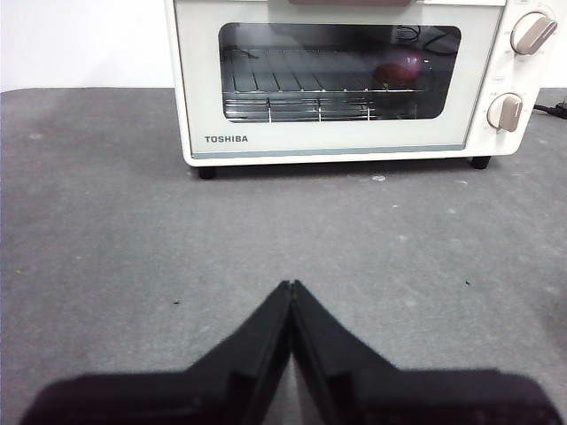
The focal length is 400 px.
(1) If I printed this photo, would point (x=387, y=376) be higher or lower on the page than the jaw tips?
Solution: In the photo, point (x=387, y=376) appears lower than the jaw tips.
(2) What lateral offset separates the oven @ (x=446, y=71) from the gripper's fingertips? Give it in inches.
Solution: For the oven: 5.8 inches right.
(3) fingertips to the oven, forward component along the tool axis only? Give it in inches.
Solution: It's 12.0 inches.
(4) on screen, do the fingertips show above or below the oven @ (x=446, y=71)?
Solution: In the image, the fingertips are below the oven @ (x=446, y=71).
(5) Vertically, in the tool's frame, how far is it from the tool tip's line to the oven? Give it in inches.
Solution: Just 2.5 inches up.
